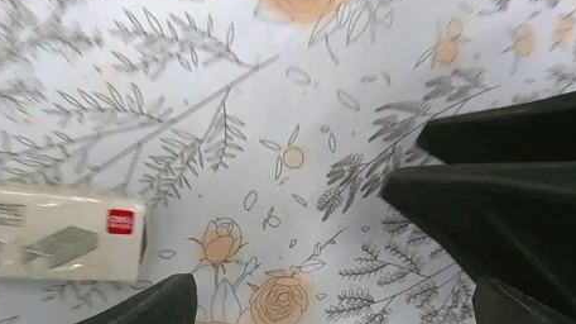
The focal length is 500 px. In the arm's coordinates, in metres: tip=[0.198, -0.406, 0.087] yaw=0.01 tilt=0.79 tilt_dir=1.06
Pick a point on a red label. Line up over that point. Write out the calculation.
Red label: pixel (120, 218)
Spot straight below the gripper: (262, 239)
Offset right in the picture ~ -0.055 m
Offset up in the picture ~ 0.017 m
Picture right, in the arm's axes = (cos(yaw), sin(yaw)) = (cos(0.01), sin(0.01)) = (1.000, 0.010)
Picture up, in the arm's axes = (-sin(yaw), cos(yaw)) = (-0.010, 1.000)
Move = offset right * picture right + offset up * picture up = -0.055 * (1.000, 0.010) + 0.017 * (-0.010, 1.000) = (-0.055, 0.016) m
Goal = tip + move = (0.198, -0.406) + (-0.055, 0.016) = (0.143, -0.390) m
Length of the move = sqrt((-0.055)**2 + 0.016**2) = 0.057 m
Lined up before moving (within 0.02 m)? 0.057 >= 0.02, so no
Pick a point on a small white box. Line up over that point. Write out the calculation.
Small white box: pixel (17, 230)
Spot straight below the gripper: (262, 239)
Offset right in the picture ~ -0.087 m
Offset up in the picture ~ 0.015 m
Picture right, in the arm's axes = (cos(yaw), sin(yaw)) = (cos(0.01), sin(0.01)) = (1.000, 0.010)
Picture up, in the arm's axes = (-sin(yaw), cos(yaw)) = (-0.010, 1.000)
Move = offset right * picture right + offset up * picture up = -0.087 * (1.000, 0.010) + 0.015 * (-0.010, 1.000) = (-0.087, 0.014) m
Goal = tip + move = (0.198, -0.406) + (-0.087, 0.014) = (0.111, -0.392) m
Length of the move = sqrt((-0.087)**2 + 0.014**2) = 0.088 m
Lined up before moving (within 0.02 m)? 0.088 >= 0.02, so no
